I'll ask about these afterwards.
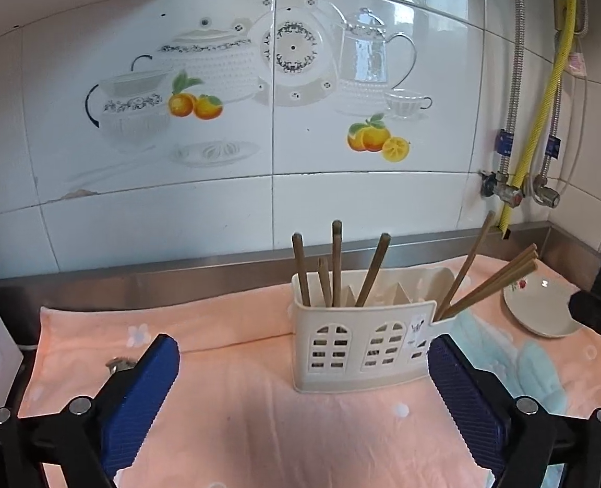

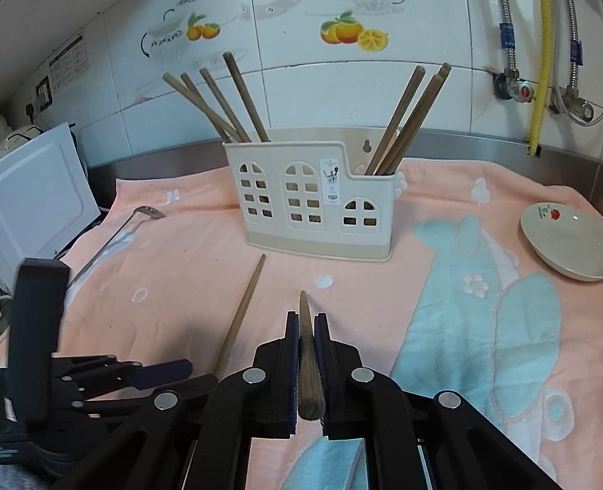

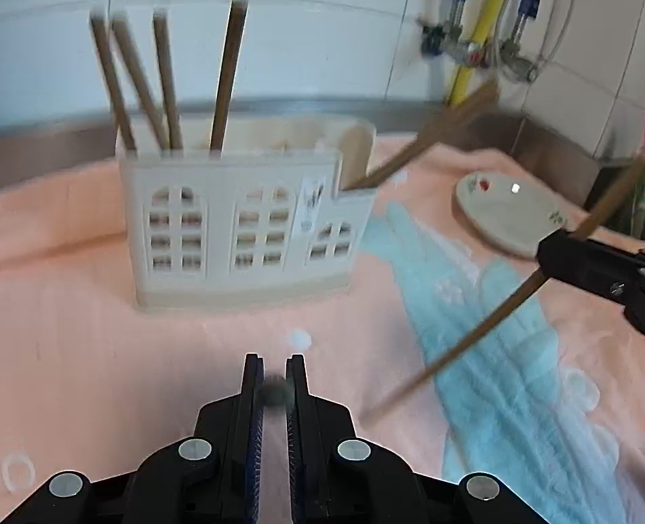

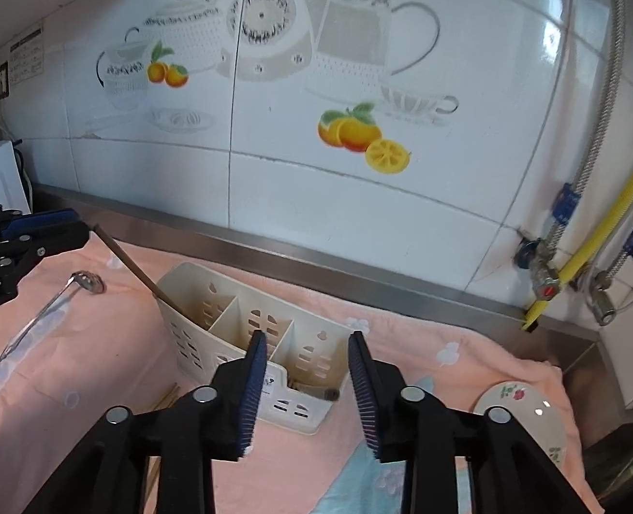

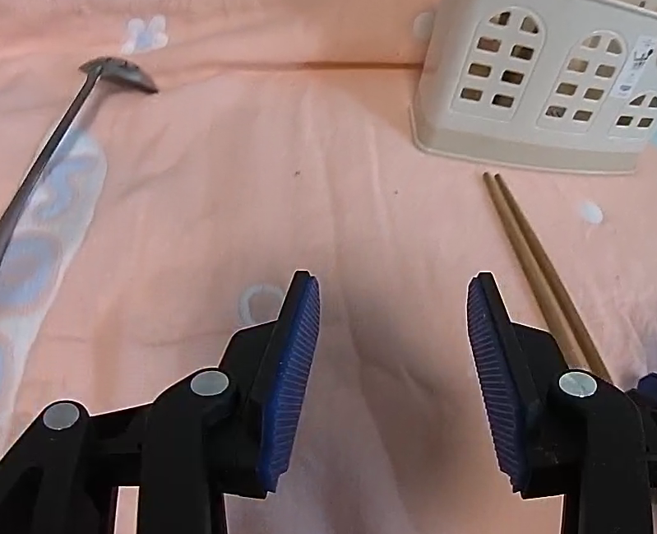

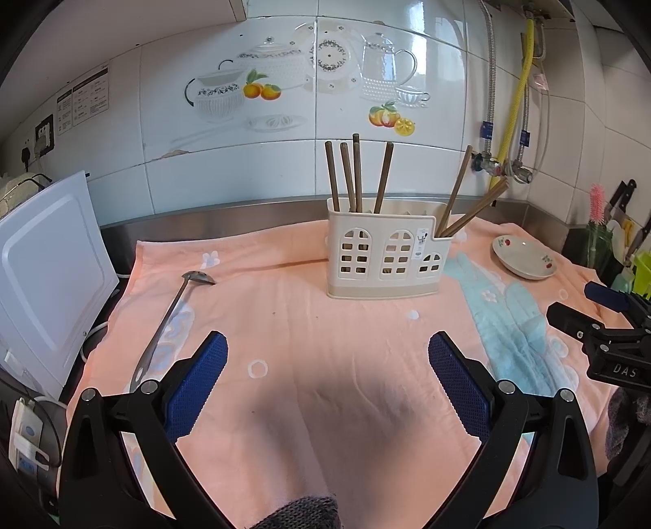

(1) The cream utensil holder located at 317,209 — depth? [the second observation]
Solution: 30.5 centimeters
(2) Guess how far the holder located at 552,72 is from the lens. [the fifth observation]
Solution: 27.7 centimeters
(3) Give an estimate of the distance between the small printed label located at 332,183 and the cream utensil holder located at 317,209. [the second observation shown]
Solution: 3.6 centimeters
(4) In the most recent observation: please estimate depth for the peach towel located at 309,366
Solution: 27.9 centimeters
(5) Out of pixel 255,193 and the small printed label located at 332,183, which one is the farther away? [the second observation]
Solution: pixel 255,193
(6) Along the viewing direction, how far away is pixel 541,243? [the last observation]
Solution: 48.7 centimeters
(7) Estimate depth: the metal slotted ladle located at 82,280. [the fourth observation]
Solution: 35.9 centimeters
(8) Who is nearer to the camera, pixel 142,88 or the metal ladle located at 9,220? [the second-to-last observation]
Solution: the metal ladle located at 9,220
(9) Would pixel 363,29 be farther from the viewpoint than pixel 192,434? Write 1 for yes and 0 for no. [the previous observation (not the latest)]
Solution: 1
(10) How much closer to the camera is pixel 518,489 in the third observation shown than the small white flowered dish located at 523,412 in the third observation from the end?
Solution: 6.7 centimeters
